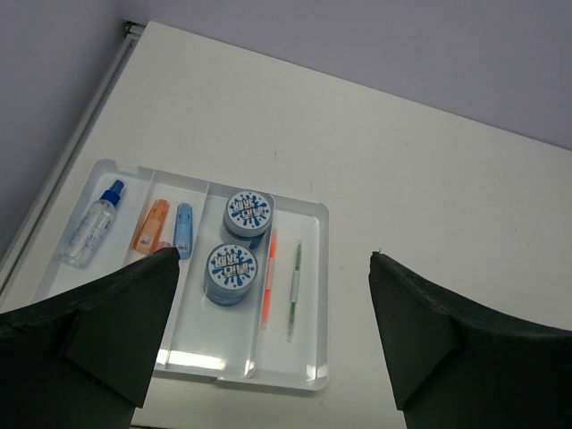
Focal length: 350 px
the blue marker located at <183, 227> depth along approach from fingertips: 221 mm
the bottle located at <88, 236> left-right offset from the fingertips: left: 258 mm
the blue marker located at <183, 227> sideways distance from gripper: left: 140 mm
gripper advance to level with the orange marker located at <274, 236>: 241 mm
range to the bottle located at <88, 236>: 461 mm
